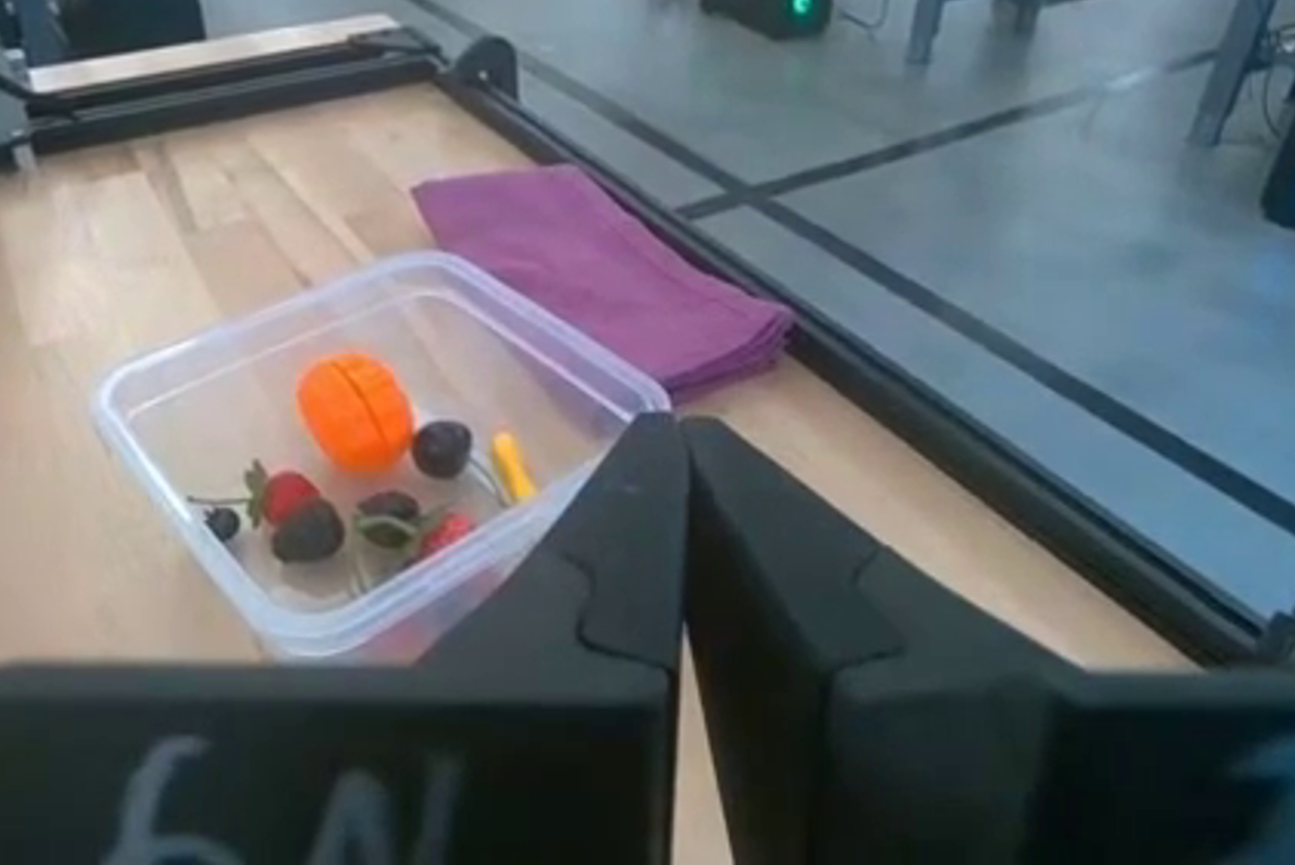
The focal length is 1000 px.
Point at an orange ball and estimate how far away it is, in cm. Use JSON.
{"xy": [355, 404], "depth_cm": 41.2}
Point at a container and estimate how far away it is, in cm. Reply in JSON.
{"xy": [499, 370], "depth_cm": 45.3}
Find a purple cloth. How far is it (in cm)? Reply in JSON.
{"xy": [533, 223], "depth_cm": 60.0}
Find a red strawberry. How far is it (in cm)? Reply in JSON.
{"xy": [287, 494], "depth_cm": 39.7}
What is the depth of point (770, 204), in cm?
250.6
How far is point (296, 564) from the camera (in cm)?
38.9
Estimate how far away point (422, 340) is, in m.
0.474
